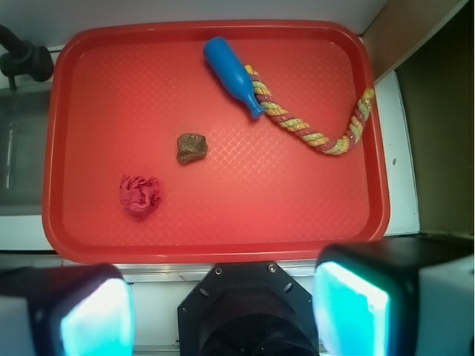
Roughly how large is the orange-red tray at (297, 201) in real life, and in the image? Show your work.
Real size ≈ 40.8 cm
Edges: (47, 142), (381, 142)
Size in the image = 381 - 47 = 334 px
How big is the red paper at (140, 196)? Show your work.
Real size ≈ 4.6 cm
Edges: (140, 176), (140, 217)
Size in the image = 217 - 176 = 41 px
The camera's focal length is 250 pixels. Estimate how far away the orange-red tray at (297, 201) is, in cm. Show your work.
Depth = focal length · real size / size in the image = 250 · 40.8 / 334 = 30.5 cm
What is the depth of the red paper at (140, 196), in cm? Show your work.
Depth = focal length · real size / size in the image = 250 · 4.6 / 41 = 28.0 cm
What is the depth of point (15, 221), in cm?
28.8
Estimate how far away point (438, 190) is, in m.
0.269
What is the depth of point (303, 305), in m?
0.253
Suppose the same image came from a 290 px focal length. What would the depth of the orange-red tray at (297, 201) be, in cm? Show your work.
Depth = focal length · real size / size in the image = 290 · 40.8 / 334 = 35.4 cm
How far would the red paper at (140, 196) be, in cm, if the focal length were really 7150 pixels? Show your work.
Depth = focal length · real size / size in the image = 7150 · 4.6 / 41 = 802.2 cm
